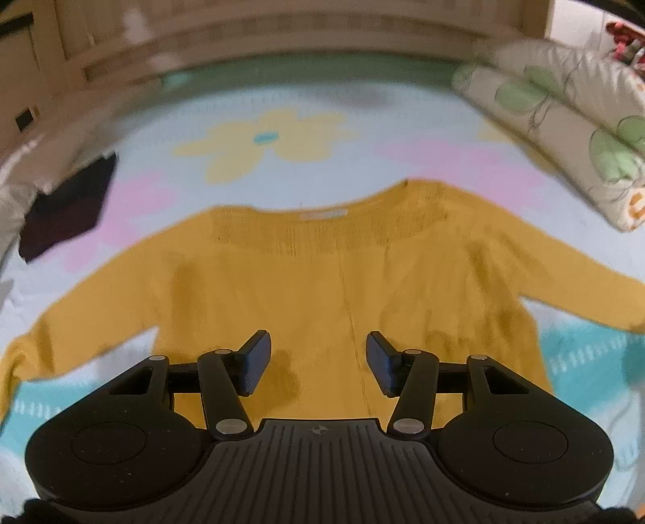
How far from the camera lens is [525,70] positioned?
0.433 m

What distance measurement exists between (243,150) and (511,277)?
0.470m

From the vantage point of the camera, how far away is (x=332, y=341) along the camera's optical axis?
0.252 m

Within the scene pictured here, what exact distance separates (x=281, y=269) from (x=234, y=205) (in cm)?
15.0

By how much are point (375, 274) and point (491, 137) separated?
1.466ft

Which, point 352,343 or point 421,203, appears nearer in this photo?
point 352,343

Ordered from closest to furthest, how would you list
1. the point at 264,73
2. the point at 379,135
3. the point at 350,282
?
the point at 350,282 → the point at 379,135 → the point at 264,73

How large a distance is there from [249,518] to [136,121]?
3.244 ft

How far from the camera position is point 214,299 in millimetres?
283

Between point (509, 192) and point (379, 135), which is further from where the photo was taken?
point (379, 135)

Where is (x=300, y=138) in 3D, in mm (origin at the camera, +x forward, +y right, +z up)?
(516, -44, 242)

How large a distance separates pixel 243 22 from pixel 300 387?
1.014 meters

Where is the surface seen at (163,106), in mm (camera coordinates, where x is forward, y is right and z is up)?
(776, -527, 536)

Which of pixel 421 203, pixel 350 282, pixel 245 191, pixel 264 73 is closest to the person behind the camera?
pixel 350 282

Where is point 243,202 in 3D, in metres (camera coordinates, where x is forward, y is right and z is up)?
(0.402, -0.112, 0.093)

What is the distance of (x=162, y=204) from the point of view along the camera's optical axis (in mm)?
421

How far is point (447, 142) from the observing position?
1.575 ft

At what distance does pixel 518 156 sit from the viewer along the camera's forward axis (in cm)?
44.9

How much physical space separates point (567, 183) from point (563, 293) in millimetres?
293

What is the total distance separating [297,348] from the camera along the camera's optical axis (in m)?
0.250

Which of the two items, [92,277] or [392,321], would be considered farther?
[92,277]

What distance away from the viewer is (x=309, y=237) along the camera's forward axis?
1.090 feet

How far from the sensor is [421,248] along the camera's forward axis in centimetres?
30.5
